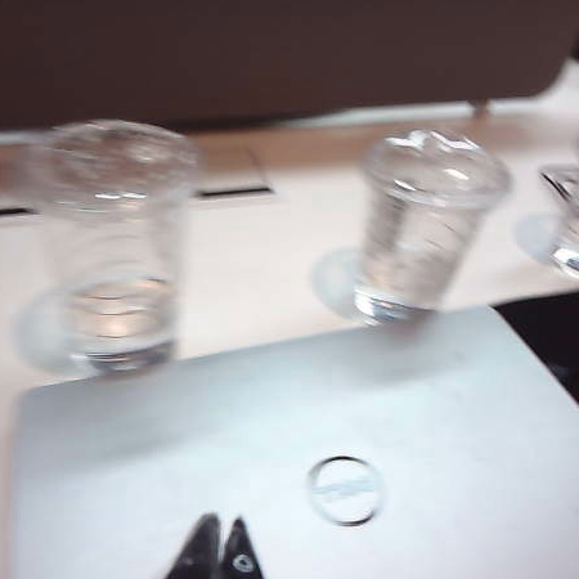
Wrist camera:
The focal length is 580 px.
Query: To centre the cup by extending the frame, which side should I extend, right or left?
Result: Left
Query: Held up as a printed transparency and seen from its printed side, which side of the cup would the laptop be on, left or right?
Result: Right
Query: Suppose the laptop gets flicked horizontally so it crosses the whole picture before leaving. Does it go left or right?
Result: Left
Query: A graduated filter darkens the photo progressively toward its top edge. Which of the cup or the laptop gets darkened more?
Result: The cup
